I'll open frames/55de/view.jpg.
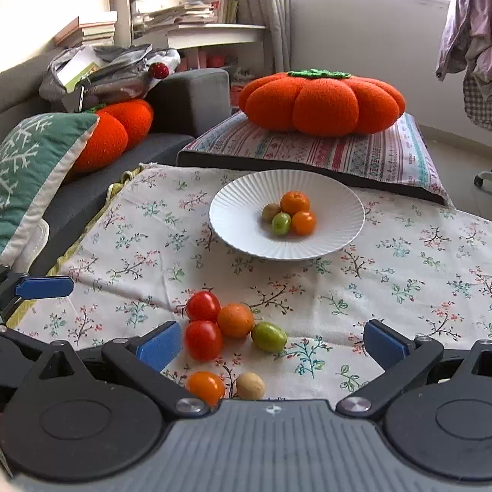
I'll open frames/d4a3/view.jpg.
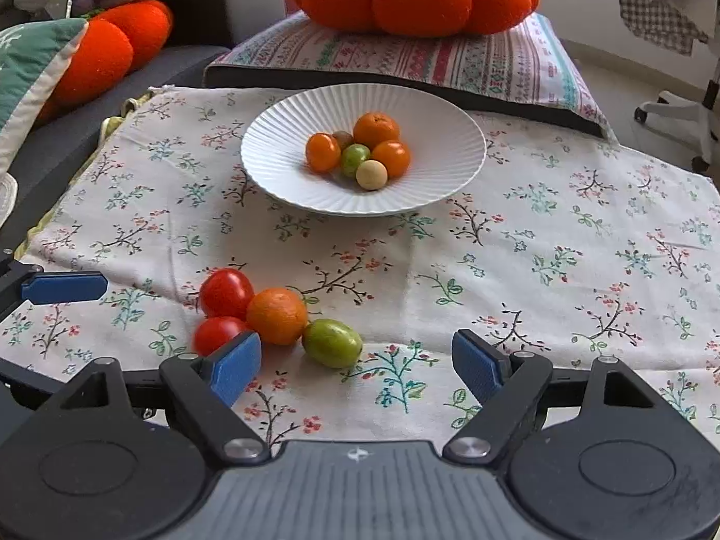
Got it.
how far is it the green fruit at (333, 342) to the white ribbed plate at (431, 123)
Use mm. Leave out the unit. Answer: 244
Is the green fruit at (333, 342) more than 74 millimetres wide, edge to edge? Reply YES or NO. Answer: NO
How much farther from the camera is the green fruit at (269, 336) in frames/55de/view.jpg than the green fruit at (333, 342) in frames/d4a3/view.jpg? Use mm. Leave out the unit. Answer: 49
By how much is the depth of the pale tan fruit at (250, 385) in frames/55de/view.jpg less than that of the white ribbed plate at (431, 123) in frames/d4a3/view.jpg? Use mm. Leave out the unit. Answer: 133
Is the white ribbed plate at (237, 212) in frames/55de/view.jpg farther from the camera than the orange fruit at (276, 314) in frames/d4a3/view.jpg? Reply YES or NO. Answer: YES
